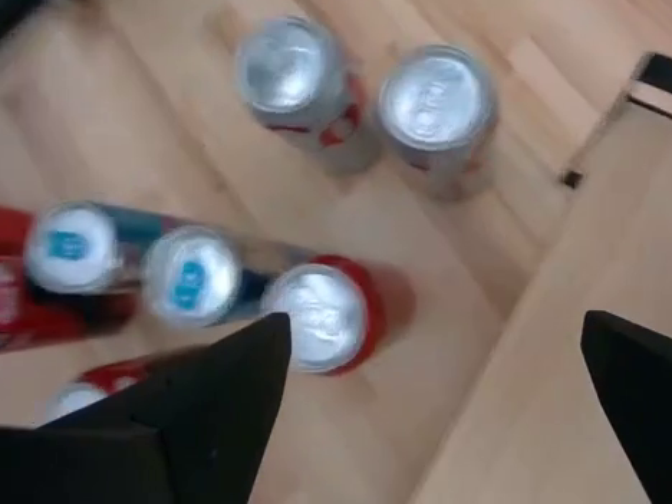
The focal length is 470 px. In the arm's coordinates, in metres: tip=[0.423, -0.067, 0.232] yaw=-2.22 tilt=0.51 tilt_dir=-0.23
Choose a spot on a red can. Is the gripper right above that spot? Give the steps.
Red can: pixel (5, 316)
Going straight down, the gripper lands at: (484, 306)
Error right in the image ≈ -0.285 m
Error up in the image ≈ -0.007 m
Image right, in the arm's axes = (cos(yaw), sin(yaw)) = (cos(-2.22), sin(-2.22)) = (-0.605, -0.797)
Image up, in the arm's axes = (-sin(yaw), cos(yaw)) = (0.797, -0.605)
Move = error right × image right + error up × image up = -0.285 × (-0.605, -0.797) + (-0.007) × (0.797, -0.605) = (0.167, 0.231) m
Target = tip + move = (0.423, -0.067) + (0.167, 0.231) = (0.590, 0.164) m
Distance to move = √(0.167² + 0.231²) = 0.285 m
Lined up (within 0.02 m)? 0.285 ≥ 0.02, so no
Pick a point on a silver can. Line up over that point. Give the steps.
Silver can: pixel (313, 293)
Going straight down, the gripper lands at: (484, 306)
Error right in the image ≈ -0.079 m
Error up in the image ≈ 0.009 m
Image right, in the arm's axes = (cos(yaw), sin(yaw)) = (cos(-2.22), sin(-2.22)) = (-0.605, -0.797)
Image up, in the arm's axes = (-sin(yaw), cos(yaw)) = (0.797, -0.605)
Move = error right × image right + error up × image up = -0.079 × (-0.605, -0.797) + 0.009 × (0.797, -0.605) = (0.055, 0.058) m
Target = tip + move = (0.423, -0.067) + (0.055, 0.058) = (0.478, -0.009) m
Distance to move = √(0.055² + 0.058²) = 0.080 m
Already lined up (within 0.02 m)? 0.080 ≥ 0.02, so no
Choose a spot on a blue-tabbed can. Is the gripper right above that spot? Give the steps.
Blue-tabbed can: pixel (91, 240)
Going straight down, the gripper lands at: (484, 306)
Error right in the image ≈ -0.203 m
Error up in the image ≈ 0.036 m
Image right, in the arm's axes = (cos(yaw), sin(yaw)) = (cos(-2.22), sin(-2.22)) = (-0.605, -0.797)
Image up, in the arm's axes = (-sin(yaw), cos(yaw)) = (0.797, -0.605)
Move = error right × image right + error up × image up = -0.203 × (-0.605, -0.797) + 0.036 × (0.797, -0.605) = (0.152, 0.140) m
Target = tip + move = (0.423, -0.067) + (0.152, 0.140) = (0.575, 0.073) m
Distance to move = √(0.152² + 0.140²) = 0.207 m
Lined up (within 0.02 m)? 0.207 ≥ 0.02, so no
